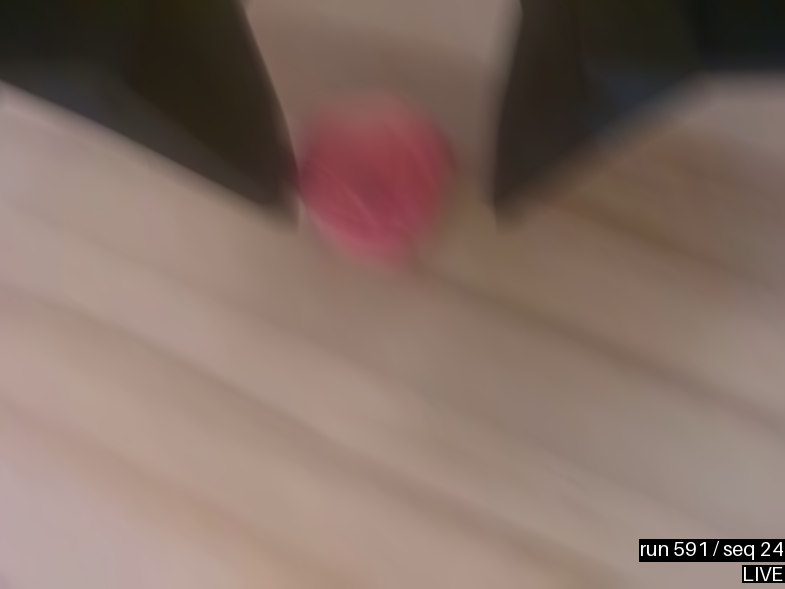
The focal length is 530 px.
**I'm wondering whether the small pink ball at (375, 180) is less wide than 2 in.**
yes

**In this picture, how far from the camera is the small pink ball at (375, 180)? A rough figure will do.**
~4 in

